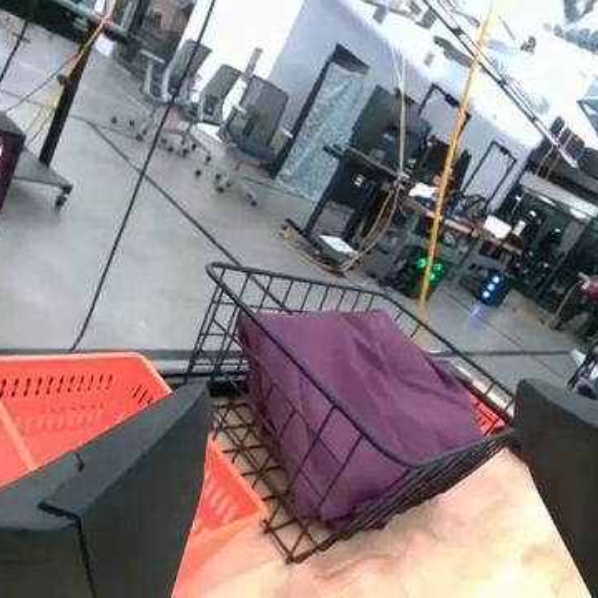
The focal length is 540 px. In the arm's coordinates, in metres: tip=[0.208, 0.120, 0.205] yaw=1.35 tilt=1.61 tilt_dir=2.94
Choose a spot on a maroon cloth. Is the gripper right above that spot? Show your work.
Maroon cloth: at (397, 392)
Where the gripper would land: below the picture
Offset right in the picture ≈ 0.139 m
Offset up in the picture ≈ 0.339 m
Picture right, in the arm's axes = (cos(yaw), sin(yaw)) = (cos(1.35), sin(1.35)) = (0.219, 0.976)
Picture up, in the arm's axes = (-sin(yaw), cos(yaw)) = (-0.976, 0.219)
Move = offset right · picture right + offset up · picture up = 0.139 · (0.219, 0.976) + 0.339 · (-0.976, 0.219) = (-0.300, 0.210) m
Target = tip + move = (0.208, 0.120) + (-0.300, 0.210) = (-0.092, 0.330) m
Distance to move = √((-0.300)² + 0.210²) = 0.366 m
Lined up (within 0.02 m)? 0.366 ≥ 0.02, so no
